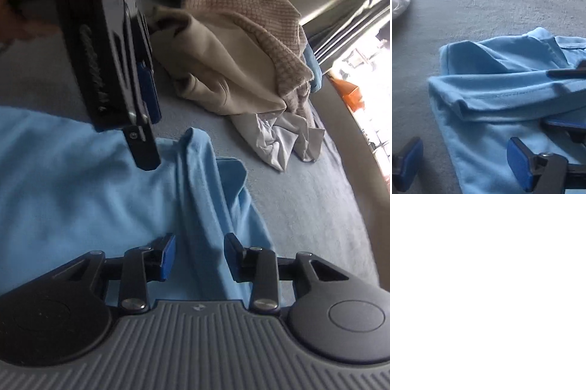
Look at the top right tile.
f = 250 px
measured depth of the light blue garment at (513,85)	209 mm.
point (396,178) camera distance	90 mm.
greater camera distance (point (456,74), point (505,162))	Point (456,74).
